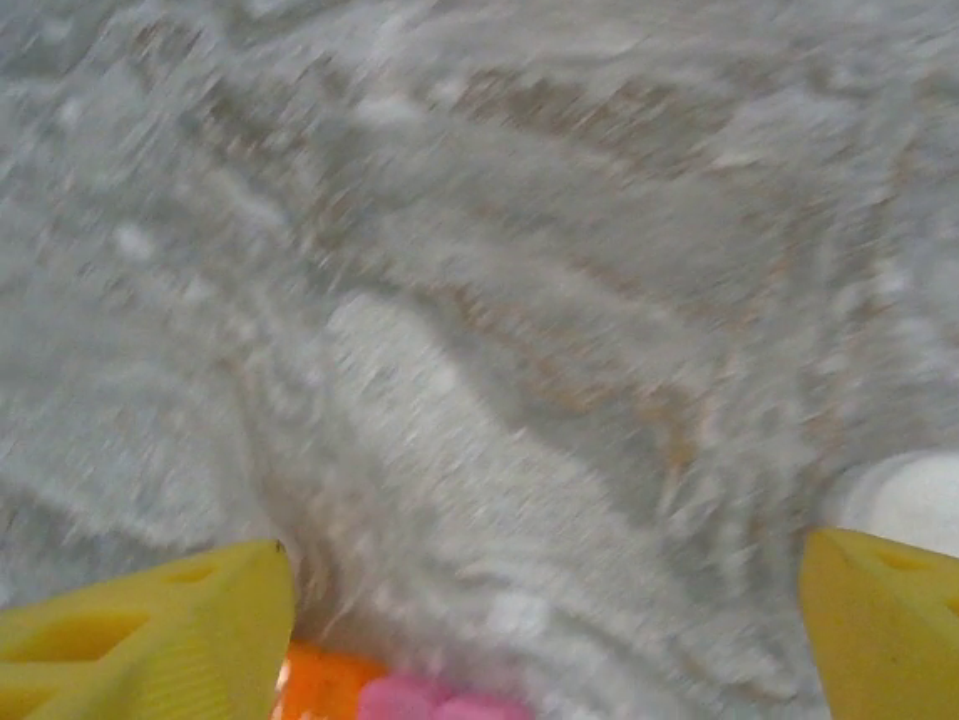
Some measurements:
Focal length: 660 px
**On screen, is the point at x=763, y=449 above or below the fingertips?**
above

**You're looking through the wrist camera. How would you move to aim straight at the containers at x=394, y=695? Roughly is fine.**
left: 0.05 m, down: 0.14 m

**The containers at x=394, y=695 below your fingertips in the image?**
yes

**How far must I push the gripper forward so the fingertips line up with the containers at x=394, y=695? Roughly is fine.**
0.08 m

